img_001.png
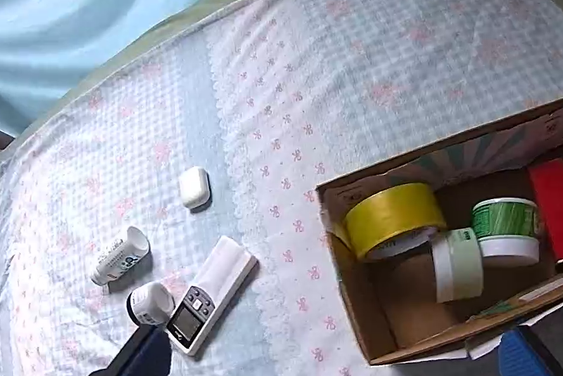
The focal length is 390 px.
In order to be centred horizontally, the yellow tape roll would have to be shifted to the left.
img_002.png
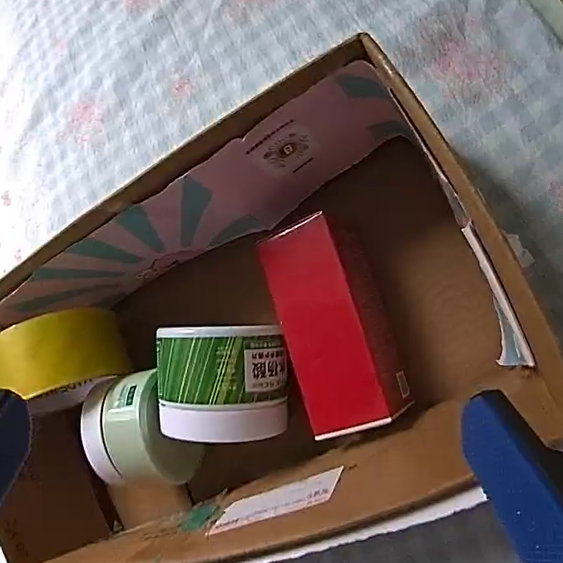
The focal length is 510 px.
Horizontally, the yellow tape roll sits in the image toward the left.
